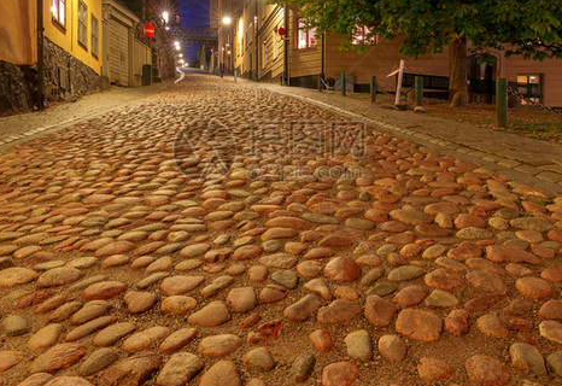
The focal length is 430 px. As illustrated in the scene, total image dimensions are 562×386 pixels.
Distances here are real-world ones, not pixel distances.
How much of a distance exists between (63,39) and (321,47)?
10728 millimetres

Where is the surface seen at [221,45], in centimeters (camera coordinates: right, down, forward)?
(-733, -1816, 5041)

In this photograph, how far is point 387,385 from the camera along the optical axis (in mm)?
1555

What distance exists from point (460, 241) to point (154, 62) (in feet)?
92.1

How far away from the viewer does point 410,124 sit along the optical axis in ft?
24.3

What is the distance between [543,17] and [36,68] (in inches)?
423

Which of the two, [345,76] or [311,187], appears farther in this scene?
[345,76]

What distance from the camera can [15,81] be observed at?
8.62m

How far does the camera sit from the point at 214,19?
60.2 metres

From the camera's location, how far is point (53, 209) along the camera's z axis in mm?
3383

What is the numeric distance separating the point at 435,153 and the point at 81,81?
39.8ft

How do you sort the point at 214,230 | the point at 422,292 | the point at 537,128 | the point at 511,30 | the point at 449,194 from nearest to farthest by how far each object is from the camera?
the point at 422,292 → the point at 214,230 → the point at 449,194 → the point at 537,128 → the point at 511,30

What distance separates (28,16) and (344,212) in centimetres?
943

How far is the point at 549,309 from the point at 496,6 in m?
8.38

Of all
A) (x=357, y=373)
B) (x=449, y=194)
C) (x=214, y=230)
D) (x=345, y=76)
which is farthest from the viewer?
(x=345, y=76)

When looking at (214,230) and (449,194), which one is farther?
(449,194)

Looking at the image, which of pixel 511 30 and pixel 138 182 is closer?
pixel 138 182

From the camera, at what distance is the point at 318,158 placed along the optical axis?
4973mm

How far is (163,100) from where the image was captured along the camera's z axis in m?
12.2

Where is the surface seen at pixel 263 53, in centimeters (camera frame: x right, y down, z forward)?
(-121, -940, 2777)

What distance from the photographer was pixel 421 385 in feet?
5.11

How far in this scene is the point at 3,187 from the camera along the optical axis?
3960 millimetres

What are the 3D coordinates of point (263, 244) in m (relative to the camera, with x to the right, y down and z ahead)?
(-0.11, 0.30, 2.69)
